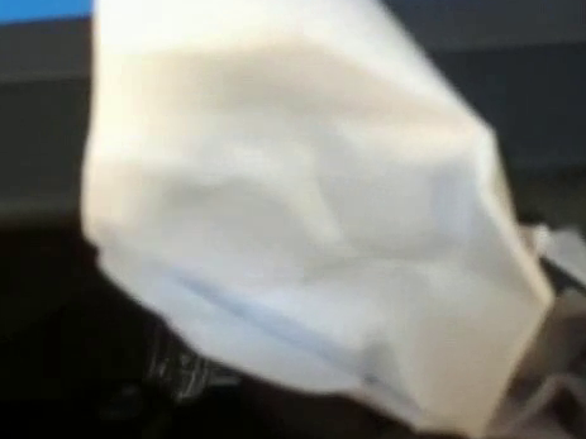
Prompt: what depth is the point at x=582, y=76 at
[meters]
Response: 0.090 meters

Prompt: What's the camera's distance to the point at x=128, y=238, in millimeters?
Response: 103 millimeters

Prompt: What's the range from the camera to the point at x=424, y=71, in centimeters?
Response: 9.4 centimeters

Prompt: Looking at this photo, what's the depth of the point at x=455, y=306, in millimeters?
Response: 99 millimeters

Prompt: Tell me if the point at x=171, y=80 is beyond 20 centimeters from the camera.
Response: no

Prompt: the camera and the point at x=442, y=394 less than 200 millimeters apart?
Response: yes

